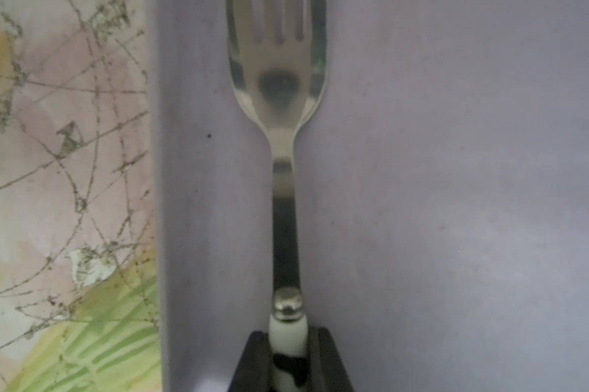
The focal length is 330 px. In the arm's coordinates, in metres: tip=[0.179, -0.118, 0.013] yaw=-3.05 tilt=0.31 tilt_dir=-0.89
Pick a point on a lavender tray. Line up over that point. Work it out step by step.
Lavender tray: pixel (535, 182)
Where the gripper would land: (290, 350)
Offset right in the image ≈ 0.058 m
Offset up in the image ≈ 0.049 m
Image right, in the arm's axes = (cos(yaw), sin(yaw)) = (cos(-3.05), sin(-3.05)) = (-0.996, -0.091)
Image up, in the arm's axes = (-sin(yaw), cos(yaw)) = (0.091, -0.996)
Move = offset right × image right + offset up × image up = 0.058 × (-0.996, -0.091) + 0.049 × (0.091, -0.996) = (-0.053, -0.054) m
Goal = tip + move = (0.179, -0.118) + (-0.053, -0.054) = (0.126, -0.172) m
Length of the move = √((-0.053)² + (-0.054)²) = 0.076 m
Lined up to begin with (within 0.02 m)? 0.076 ≥ 0.02, so no
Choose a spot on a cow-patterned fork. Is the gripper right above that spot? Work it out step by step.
Cow-patterned fork: pixel (277, 82)
Where the gripper would land: (290, 350)
Offset right in the image ≈ -0.003 m
Offset up in the image ≈ 0.071 m
Image right, in the arm's axes = (cos(yaw), sin(yaw)) = (cos(-3.05), sin(-3.05)) = (-0.996, -0.091)
Image up, in the arm's axes = (-sin(yaw), cos(yaw)) = (0.091, -0.996)
Move = offset right × image right + offset up × image up = -0.003 × (-0.996, -0.091) + 0.071 × (0.091, -0.996) = (0.009, -0.070) m
Goal = tip + move = (0.179, -0.118) + (0.009, -0.070) = (0.188, -0.188) m
Length of the move = √(0.009² + (-0.070)²) = 0.071 m
Lined up (within 0.02 m)? 0.071 ≥ 0.02, so no
